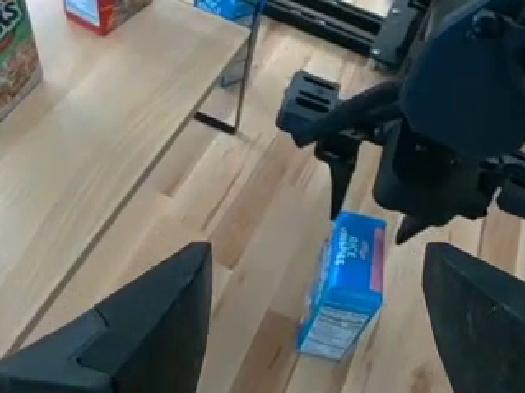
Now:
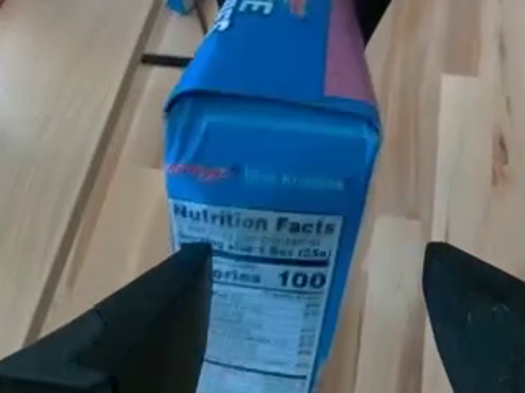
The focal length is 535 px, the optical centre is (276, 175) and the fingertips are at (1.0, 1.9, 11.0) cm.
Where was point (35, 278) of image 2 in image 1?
[86, 231]
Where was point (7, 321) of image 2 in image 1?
[54, 257]
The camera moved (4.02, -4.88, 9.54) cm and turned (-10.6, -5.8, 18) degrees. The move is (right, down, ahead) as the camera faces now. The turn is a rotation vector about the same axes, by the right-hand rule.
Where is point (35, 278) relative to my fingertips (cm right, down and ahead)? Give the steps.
In image 1: (86, 231)
Lens distortion: small
With the camera's turn undone = (86, 231) rotated by (10.6, 5.8, -18) degrees = (156, 179)
Disparity in x = 156 − 35 = 121 px
Pixels from centre = 156 − 276 = -120 px
Depth = (focal length × move right − pixels from centre × move ahead) ÷ disparity = (535 × 4.02 − (-120) × 9.54) ÷ 121 = (2150.7 − (-1144.8)) ÷ 121 = 3295.5 ÷ 121 = 27.2 cm
Right of the camera ≈ -12.4 cm
Down from the camera ≈ 5.3 cm
From the fingertips = (right, down, depth) − fingertips = (-12.4, 5.3, 27.2) − (1.0, 1.9, 11.0) = (-13.4, 3.4, 16.2) cm
Between the fingers? no
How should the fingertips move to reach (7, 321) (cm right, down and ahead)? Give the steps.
In image 1: (54, 257)
Lens distortion: small
With the camera's turn undone = (54, 257) rotated by (10.6, 5.8, -18) degrees = (137, 211)
Disparity in x = 137 − 7 = 130 px
Pixels from centre = 137 − 276 = -139 px
Depth = (focal length × move right − pixels from centre × move ahead) ÷ disparity = (535 × 4.02 − (-139) × 9.54) ÷ 130 = (2150.7 − (-1326.06)) ÷ 130 = 3476.76 ÷ 130 = 26.7 cm
Right of the camera ≈ -13.5 cm
Down from the camera ≈ 7.4 cm
From the fingertips = (right, down, depth) − fingertips = (-13.5, 7.4, 26.7) − (1.0, 1.9, 11.0) = (-14.5, 5.5, 15.7) cm
Between the fingers? no
